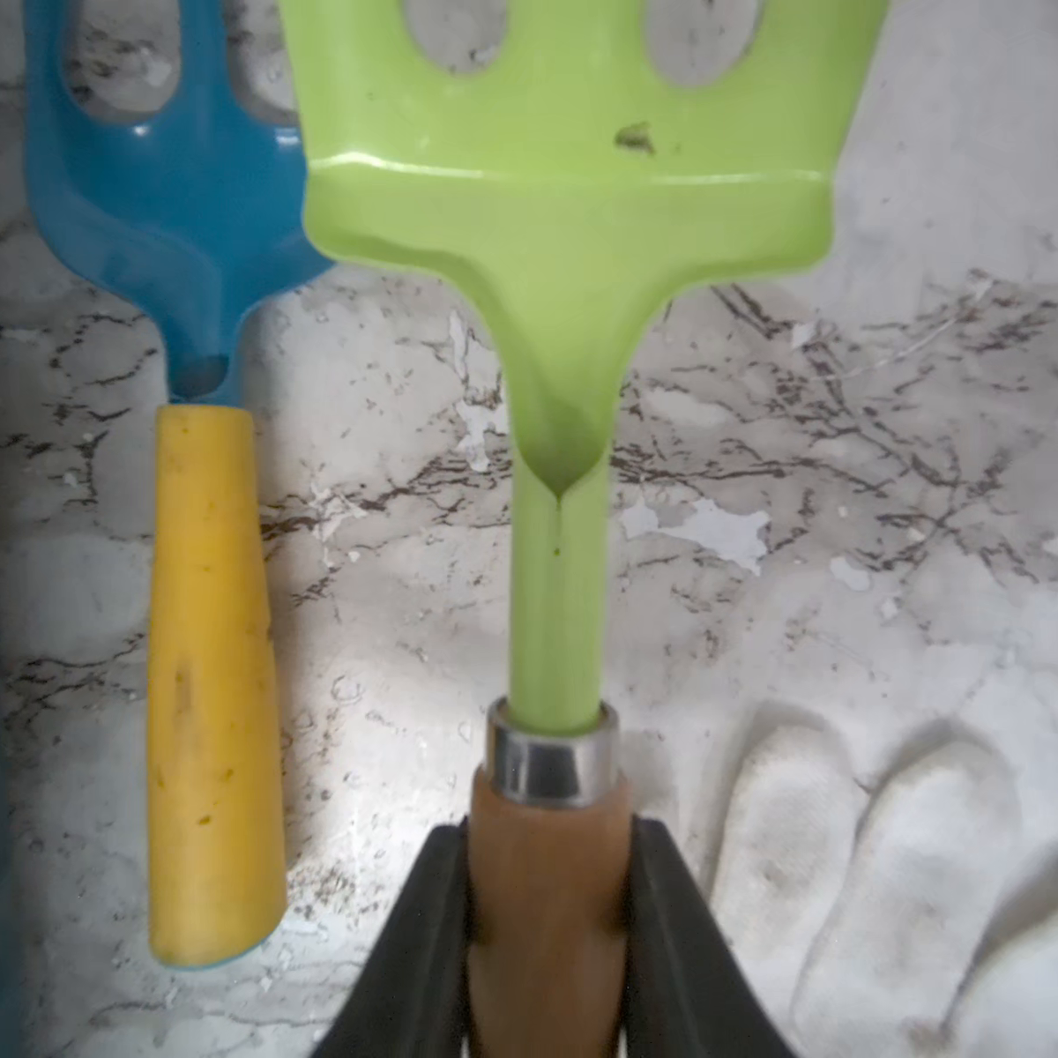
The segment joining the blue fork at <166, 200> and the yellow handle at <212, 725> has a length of 9.4 centimeters.
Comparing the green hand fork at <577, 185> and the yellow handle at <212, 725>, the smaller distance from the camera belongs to the green hand fork.
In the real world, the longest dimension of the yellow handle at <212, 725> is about 9.8 centimeters.
